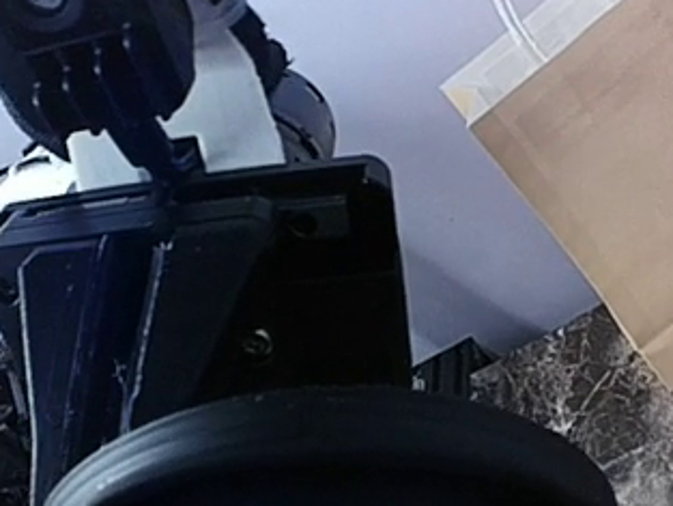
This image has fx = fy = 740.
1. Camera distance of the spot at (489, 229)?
688 mm
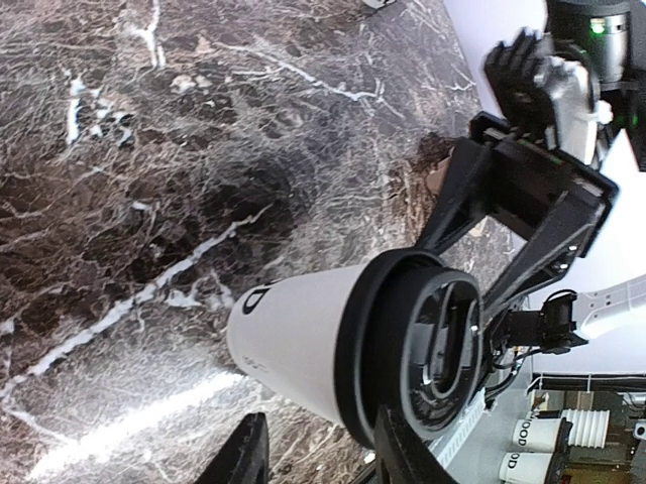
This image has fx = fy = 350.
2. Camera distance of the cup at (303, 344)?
129 mm
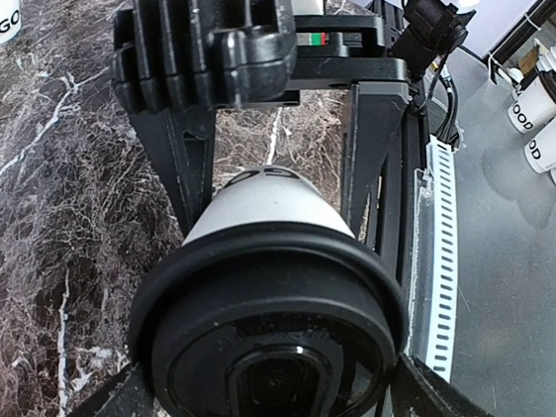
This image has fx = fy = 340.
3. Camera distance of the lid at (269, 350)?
77 mm
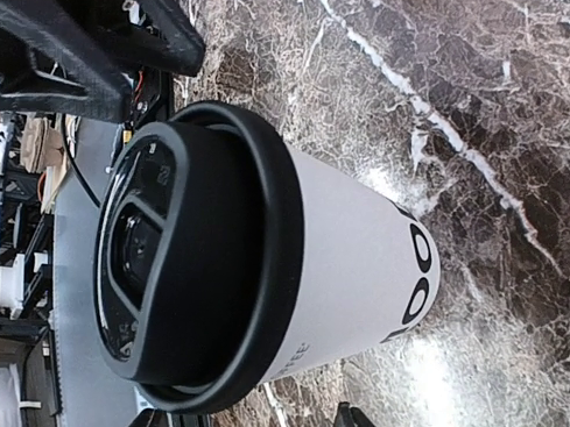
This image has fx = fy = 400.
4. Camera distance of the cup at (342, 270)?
98 mm
